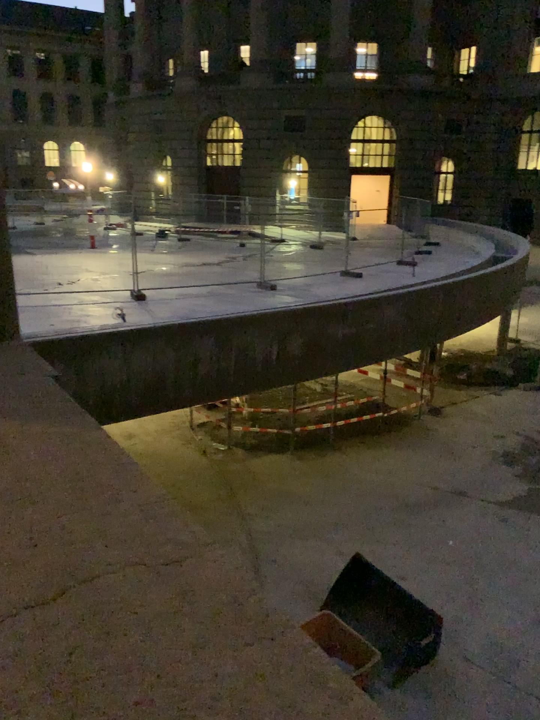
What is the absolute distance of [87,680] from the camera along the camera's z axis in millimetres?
598

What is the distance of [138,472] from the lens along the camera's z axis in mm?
1034

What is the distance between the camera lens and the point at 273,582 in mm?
769

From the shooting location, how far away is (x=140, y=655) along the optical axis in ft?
2.05

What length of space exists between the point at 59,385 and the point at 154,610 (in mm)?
889

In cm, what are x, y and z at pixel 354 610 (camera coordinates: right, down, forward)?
(10, 30, 70)

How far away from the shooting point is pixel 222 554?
811mm

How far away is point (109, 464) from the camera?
41.2 inches

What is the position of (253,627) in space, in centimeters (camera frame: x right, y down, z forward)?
(-2, 31, 68)

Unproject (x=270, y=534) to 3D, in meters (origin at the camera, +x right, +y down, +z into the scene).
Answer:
(0.00, 0.28, 0.91)

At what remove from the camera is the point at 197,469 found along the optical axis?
1.12m

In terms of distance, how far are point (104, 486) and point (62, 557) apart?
0.19 meters

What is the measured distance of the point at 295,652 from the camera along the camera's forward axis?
2.11ft

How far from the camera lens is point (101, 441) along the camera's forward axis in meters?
1.14
